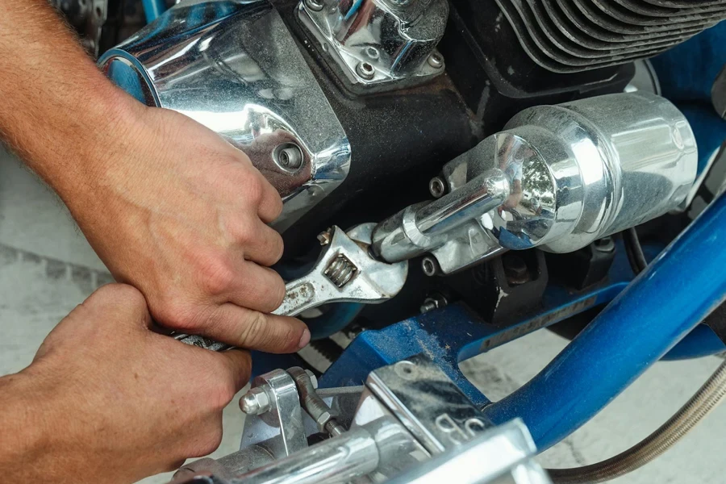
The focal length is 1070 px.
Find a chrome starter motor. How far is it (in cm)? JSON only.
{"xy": [549, 182], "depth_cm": 56.3}
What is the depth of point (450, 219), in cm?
59.0
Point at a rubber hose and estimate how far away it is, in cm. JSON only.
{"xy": [634, 251], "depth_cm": 74.4}
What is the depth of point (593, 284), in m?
0.755
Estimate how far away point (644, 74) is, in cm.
75.2
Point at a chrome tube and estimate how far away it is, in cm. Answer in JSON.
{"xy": [439, 219], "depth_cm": 59.6}
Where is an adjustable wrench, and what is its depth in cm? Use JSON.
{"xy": [334, 278], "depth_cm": 63.3}
